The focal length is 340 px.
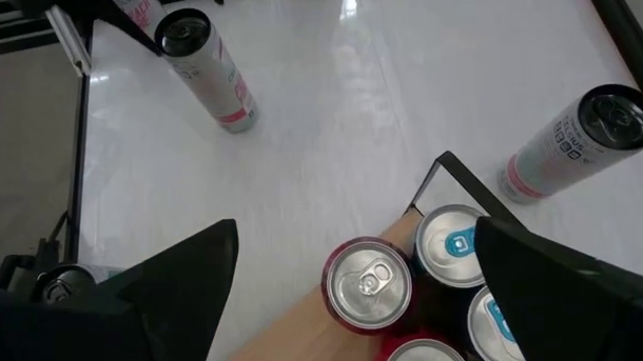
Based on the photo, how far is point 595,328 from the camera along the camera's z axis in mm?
68

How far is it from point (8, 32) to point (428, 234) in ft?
2.363

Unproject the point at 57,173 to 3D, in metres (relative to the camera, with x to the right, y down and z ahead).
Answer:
(-1.039, -0.029, 1.352)

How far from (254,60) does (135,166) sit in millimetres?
218

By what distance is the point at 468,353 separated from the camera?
0.206 m

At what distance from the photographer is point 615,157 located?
25.1cm

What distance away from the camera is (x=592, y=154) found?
255mm

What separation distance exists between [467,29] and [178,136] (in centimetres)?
41.8

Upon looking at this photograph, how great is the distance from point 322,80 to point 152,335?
0.439 m

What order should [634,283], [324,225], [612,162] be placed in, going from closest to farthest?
1. [634,283]
2. [612,162]
3. [324,225]

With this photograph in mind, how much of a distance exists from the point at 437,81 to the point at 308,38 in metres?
0.191

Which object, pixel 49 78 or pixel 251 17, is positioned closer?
pixel 251 17

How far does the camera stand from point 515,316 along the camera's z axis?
9.0 centimetres

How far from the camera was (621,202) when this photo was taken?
37.6cm

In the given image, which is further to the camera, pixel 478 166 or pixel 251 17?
pixel 251 17

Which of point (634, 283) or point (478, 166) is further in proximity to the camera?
point (478, 166)

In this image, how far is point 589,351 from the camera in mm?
69

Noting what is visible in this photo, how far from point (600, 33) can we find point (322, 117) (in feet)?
1.248

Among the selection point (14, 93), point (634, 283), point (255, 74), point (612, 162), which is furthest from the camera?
point (14, 93)

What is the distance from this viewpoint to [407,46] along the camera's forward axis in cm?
47.0

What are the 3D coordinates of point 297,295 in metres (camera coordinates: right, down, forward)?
(-0.026, 0.127, 0.382)

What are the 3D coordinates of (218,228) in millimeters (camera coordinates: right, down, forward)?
(-28, 13, 96)

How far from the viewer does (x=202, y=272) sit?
0.262ft
